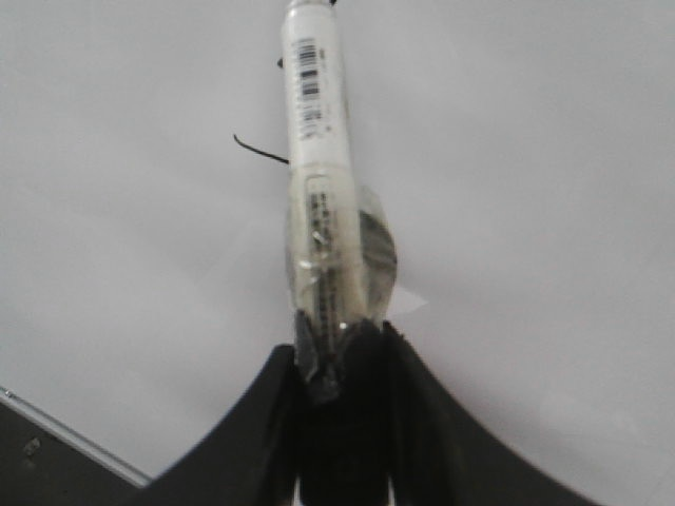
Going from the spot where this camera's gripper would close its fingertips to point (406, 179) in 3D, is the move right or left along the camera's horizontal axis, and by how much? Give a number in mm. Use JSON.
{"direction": "right", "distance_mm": 23}

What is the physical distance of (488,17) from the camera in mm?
152

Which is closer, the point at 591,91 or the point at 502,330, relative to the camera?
the point at 591,91

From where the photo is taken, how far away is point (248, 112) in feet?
0.655

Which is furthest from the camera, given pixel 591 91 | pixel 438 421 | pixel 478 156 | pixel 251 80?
pixel 251 80

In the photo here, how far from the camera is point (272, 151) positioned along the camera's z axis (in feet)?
0.669

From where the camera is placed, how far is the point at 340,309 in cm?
10.6

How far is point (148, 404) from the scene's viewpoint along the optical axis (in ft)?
1.051

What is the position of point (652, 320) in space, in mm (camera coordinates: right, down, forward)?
(106, 27, 175)

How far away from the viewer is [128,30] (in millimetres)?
203

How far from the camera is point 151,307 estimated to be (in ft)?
0.909

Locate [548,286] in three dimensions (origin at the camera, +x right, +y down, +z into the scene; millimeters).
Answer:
(76, 16, 184)

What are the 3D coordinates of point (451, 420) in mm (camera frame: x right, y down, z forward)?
(18, 27, 79)

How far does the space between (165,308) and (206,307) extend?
0.027 meters

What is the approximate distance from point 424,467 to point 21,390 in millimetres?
394

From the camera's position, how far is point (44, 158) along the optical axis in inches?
10.04

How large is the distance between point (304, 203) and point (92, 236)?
19.9cm

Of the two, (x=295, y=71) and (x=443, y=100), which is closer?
(x=295, y=71)

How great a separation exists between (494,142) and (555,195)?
0.026m

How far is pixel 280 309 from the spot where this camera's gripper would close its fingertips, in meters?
0.128

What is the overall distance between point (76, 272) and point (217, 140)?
134 millimetres

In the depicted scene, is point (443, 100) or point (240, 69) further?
point (240, 69)

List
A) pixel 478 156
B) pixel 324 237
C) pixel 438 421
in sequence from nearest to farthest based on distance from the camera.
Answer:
1. pixel 438 421
2. pixel 324 237
3. pixel 478 156

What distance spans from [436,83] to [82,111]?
15.8cm

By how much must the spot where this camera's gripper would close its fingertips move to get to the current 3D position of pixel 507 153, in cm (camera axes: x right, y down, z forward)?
(5.3, -6.0, 5.2)

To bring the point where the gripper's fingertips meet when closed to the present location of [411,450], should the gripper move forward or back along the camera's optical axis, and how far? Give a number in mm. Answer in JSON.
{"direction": "back", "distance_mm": 40}

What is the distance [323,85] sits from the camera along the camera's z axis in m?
0.111
